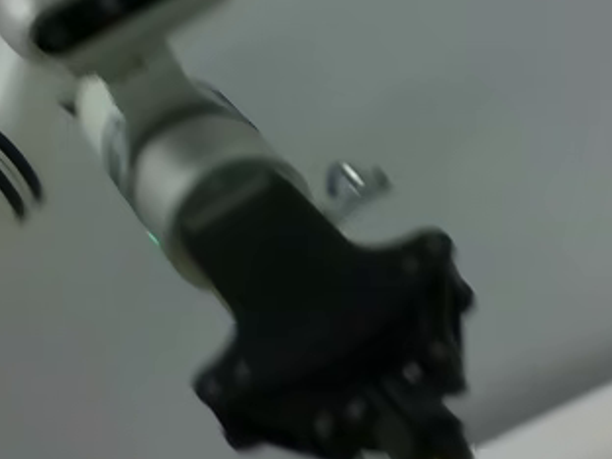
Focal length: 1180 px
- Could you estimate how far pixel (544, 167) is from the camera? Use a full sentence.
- The camera is separated from pixel (544, 167) by 775 mm.
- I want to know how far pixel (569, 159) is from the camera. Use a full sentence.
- From the viewpoint of this photo, pixel (569, 159) is 775 mm away.
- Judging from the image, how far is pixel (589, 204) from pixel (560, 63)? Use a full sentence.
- The estimated distance from pixel (560, 63) to pixel (589, 204) is 99 mm.
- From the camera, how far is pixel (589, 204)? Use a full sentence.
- Pixel (589, 204) appears at a camera distance of 787 mm.
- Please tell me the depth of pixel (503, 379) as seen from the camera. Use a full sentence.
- The z-distance from the camera to pixel (503, 379) is 821 mm.
